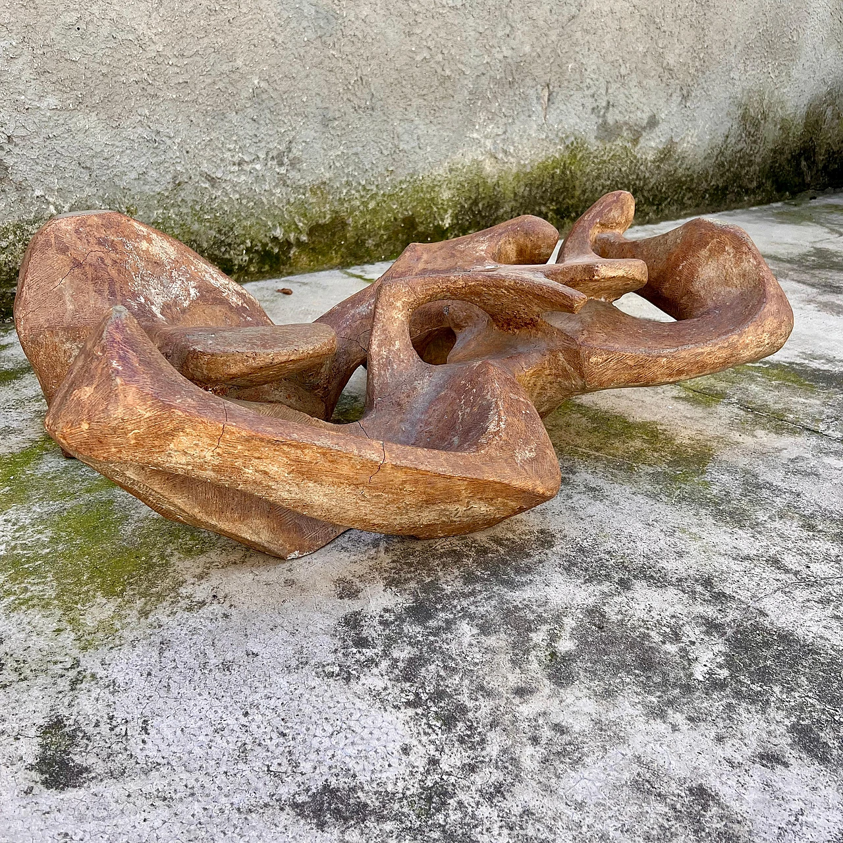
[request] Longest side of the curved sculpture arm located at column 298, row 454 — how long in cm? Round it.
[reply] 62
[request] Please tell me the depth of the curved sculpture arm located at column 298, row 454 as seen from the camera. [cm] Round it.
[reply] 159
